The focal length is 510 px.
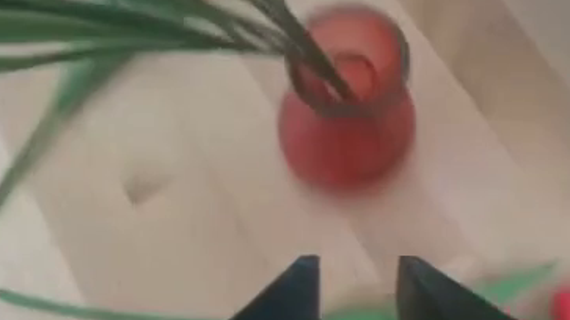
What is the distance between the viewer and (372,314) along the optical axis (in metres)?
0.250

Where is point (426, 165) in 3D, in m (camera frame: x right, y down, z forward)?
(0.075, 0.003, 0.268)

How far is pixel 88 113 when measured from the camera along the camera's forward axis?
0.970 ft

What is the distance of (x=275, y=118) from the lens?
0.930 ft

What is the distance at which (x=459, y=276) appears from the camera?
0.252 metres

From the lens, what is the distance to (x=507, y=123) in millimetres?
269

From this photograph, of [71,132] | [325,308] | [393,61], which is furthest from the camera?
[71,132]

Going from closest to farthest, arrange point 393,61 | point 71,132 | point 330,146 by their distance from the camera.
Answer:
1. point 393,61
2. point 330,146
3. point 71,132

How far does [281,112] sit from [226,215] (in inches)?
2.48

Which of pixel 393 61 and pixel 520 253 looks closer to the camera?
pixel 393 61

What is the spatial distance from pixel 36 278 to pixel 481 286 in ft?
0.766

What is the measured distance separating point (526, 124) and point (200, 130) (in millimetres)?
177

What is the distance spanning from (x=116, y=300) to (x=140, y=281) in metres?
0.016

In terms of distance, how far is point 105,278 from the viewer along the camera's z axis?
0.270 metres

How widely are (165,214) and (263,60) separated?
101 millimetres

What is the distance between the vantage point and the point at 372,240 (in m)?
0.261

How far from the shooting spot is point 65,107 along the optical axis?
29.8cm

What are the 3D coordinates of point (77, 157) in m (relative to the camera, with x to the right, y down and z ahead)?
(-0.115, -0.001, 0.290)

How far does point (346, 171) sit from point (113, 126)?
0.137m

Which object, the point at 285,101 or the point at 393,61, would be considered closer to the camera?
the point at 393,61

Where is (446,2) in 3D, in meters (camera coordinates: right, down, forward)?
(0.092, -0.089, 0.291)

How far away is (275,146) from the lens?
28.0 cm
